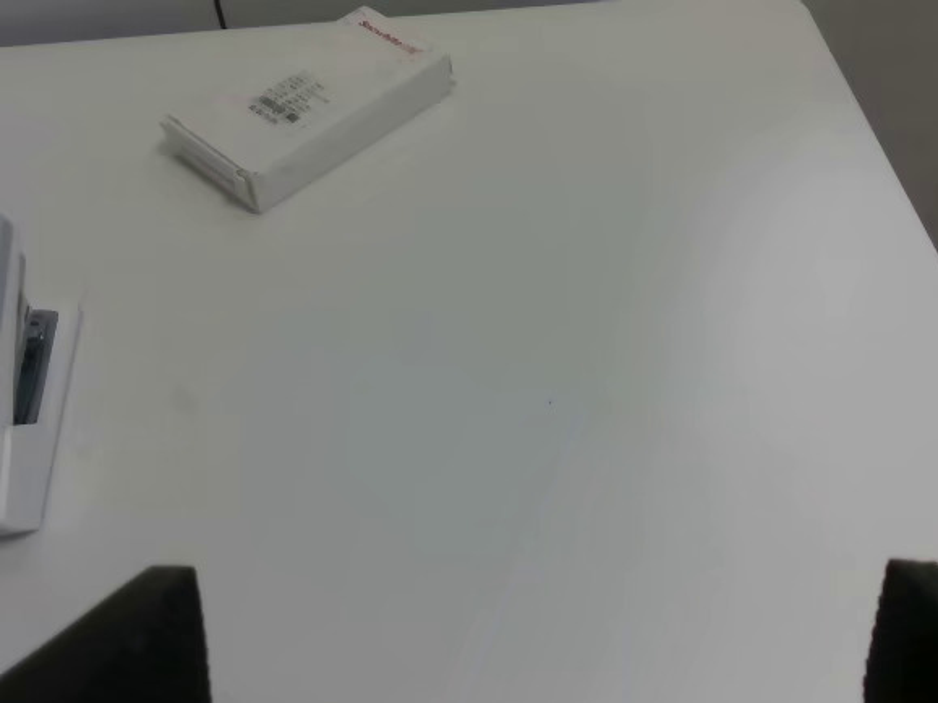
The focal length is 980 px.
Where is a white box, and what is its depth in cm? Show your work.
Pixel: (310, 106)
Edge pixels: (200, 171), (410, 37)
Span in the image = √((410 − 200)² + (171 − 37)²) = 249 px
Real span ≈ 14.8 cm
Depth = focal length × real span ÷ span in the image = 980 × 14.8 ÷ 249 = 58.2 cm
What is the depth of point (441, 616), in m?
0.40
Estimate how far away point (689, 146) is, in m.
0.58
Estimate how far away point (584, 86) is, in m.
0.61
